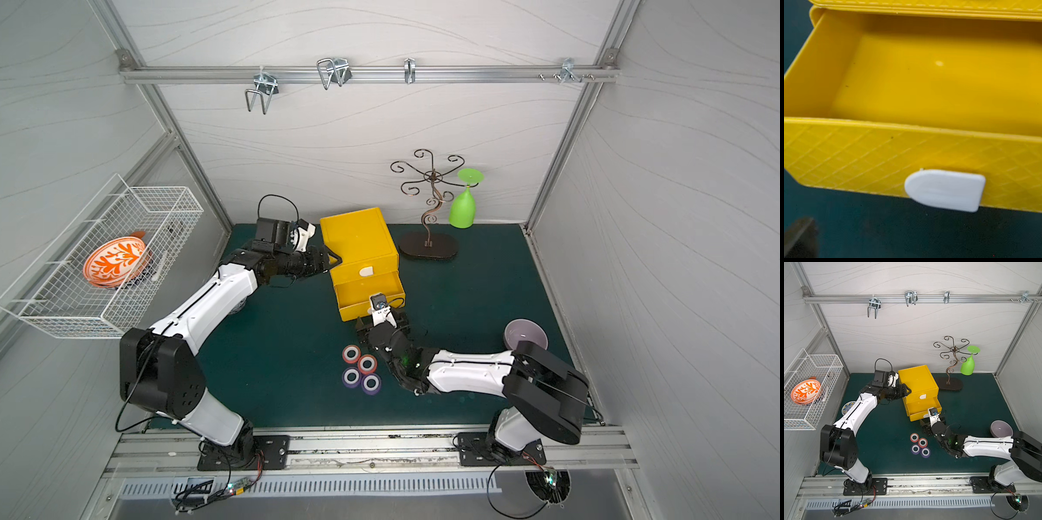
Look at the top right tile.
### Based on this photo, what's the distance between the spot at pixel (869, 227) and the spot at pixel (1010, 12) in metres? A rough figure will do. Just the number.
0.20

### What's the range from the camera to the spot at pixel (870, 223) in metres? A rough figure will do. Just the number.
0.24

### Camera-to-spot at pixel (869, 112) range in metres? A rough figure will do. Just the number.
0.20

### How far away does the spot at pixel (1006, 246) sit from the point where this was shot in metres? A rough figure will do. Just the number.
0.23

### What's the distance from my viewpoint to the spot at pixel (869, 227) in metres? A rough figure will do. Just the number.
0.24

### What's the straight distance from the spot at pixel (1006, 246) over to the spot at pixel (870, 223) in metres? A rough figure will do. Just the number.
0.12

